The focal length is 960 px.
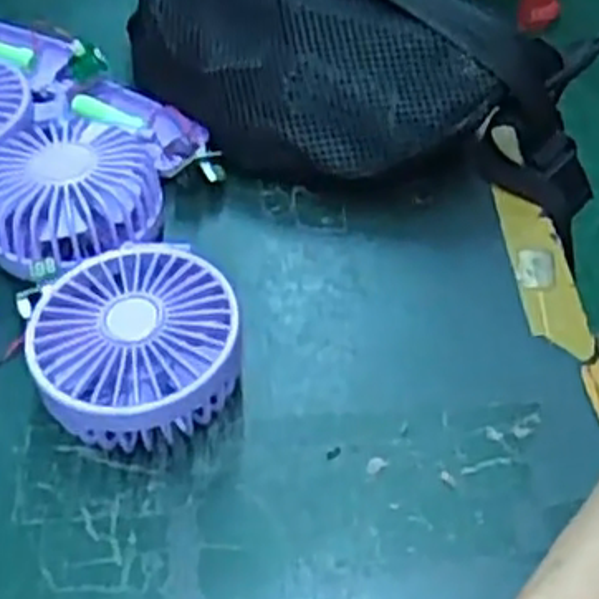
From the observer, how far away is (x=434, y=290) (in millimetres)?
481

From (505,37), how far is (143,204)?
0.684ft

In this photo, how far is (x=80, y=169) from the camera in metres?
0.47

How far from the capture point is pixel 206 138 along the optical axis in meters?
0.53

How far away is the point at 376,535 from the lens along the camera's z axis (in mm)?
395

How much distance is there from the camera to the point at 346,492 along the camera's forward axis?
0.41 meters

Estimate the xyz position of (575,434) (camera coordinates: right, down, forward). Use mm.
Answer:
(121, 58, 421)

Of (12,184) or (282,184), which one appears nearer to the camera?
(12,184)

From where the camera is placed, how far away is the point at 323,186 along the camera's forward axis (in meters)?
0.51

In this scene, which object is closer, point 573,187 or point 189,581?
point 189,581

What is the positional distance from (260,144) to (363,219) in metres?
0.07

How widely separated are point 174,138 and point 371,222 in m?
0.12

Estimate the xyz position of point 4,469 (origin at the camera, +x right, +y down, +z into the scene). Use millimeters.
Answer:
(-122, 69, 422)

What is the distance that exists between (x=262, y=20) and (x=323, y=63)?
0.07m

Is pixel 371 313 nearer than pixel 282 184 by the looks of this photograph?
Yes

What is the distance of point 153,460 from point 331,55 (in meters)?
0.22

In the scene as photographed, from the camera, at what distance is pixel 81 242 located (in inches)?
18.49

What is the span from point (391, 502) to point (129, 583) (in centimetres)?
10.7

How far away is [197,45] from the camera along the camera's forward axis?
53.0cm

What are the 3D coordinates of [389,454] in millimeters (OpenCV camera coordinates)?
(39, 65, 419)

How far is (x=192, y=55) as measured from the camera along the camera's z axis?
0.54 metres

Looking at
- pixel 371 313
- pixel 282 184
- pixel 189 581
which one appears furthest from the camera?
pixel 282 184

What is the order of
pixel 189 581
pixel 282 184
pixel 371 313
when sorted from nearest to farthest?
pixel 189 581
pixel 371 313
pixel 282 184
